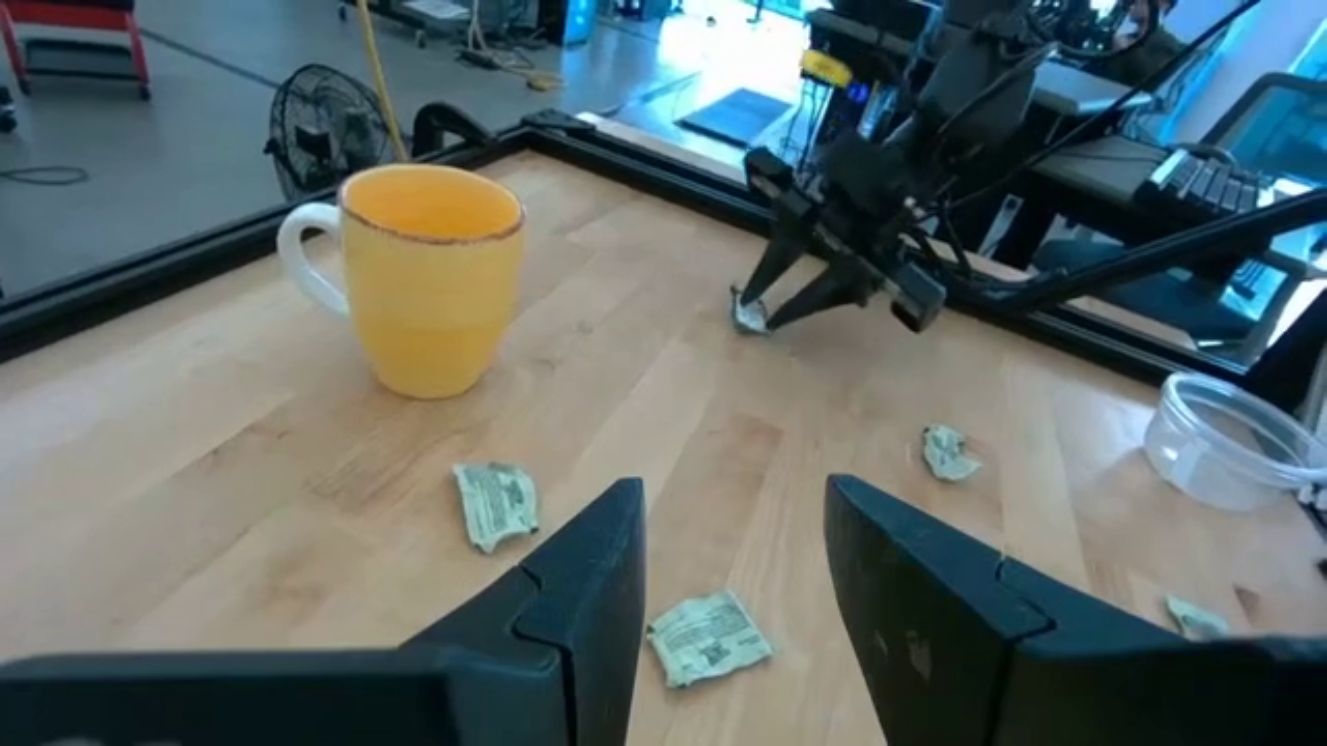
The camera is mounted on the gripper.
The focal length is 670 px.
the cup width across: 10cm.
